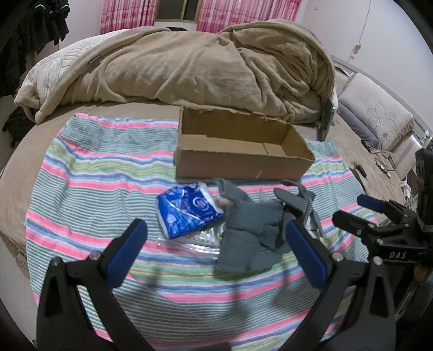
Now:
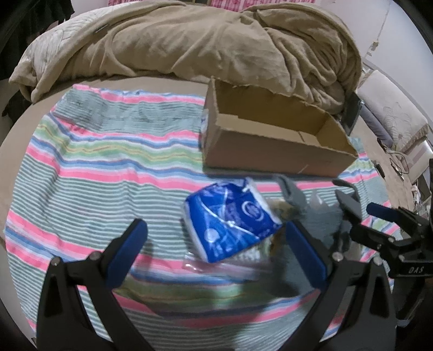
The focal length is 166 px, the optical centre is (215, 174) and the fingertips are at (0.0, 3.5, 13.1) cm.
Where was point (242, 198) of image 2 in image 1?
[193, 195]
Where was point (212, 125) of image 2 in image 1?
[177, 147]
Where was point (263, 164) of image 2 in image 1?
[221, 172]
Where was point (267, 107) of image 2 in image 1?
[230, 126]
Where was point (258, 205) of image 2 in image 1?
[205, 199]
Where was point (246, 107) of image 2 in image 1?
[213, 127]
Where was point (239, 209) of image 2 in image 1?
[190, 202]
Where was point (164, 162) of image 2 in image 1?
[147, 175]
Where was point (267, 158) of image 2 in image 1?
[222, 168]
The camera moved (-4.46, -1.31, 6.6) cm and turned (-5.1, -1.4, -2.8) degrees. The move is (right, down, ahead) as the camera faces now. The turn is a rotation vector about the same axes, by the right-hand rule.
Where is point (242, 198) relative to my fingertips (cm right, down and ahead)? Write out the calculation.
In image 1: (193, 195)
Lens distortion: small
Corrected for the turn = (193, 195) rotated by (5.1, 1.4, 2.8) degrees = (197, 179)
Disparity in x = 197 − 242 = -45 px
Pixels from centre = 197 − 215 = -18 px
Depth = (focal length × move right − pixels from centre × move ahead) ÷ disparity = (166 × (-4.46) − (-18) × 6.6) ÷ (-45) = (-740.36 − (-118.8)) ÷ (-45) = -621.56 ÷ (-45) = 13.8 cm
Right of the camera = (x − centre x) × depth ÷ focal length = (242 − 215) × 13.8 ÷ 166 = 2.2 cm
Down from the camera = (y − centre y) × depth ÷ focal length = (198 − 174) × 13.8 ÷ 166 = 2.0 cm
Offset = (right, down, depth) − fingertips = (2.2, 2.0, 13.8) − (0.0, 3.5, 13.1) = (2.2, -1.5, 0.7) cm
Between the fingers? maybe
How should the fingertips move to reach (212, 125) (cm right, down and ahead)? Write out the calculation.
In image 1: (177, 147)
Lens distortion: small
Corrected for the turn = (177, 147) rotated by (5.1, 1.4, 2.8) degrees = (182, 130)
Disparity in x = 182 − 212 = -30 px
Pixels from centre = 182 − 215 = -33 px
Depth = (focal length × move right − pixels from centre × move ahead) ÷ disparity = (166 × (-4.46) − (-33) × 6.6) ÷ (-30) = (-740.36 − (-217.8)) ÷ (-30) = -522.56 ÷ (-30) = 17.4 cm
Right of the camera ≈ -0.3 cm
Down from the camera ≈ -5.3 cm
Offset = (right, down, depth) − fingertips = (-0.3, -5.3, 17.4) − (0.0, 3.5, 13.1) = (-0.3, -8.8, 4.3) cm
Between the fingers? no
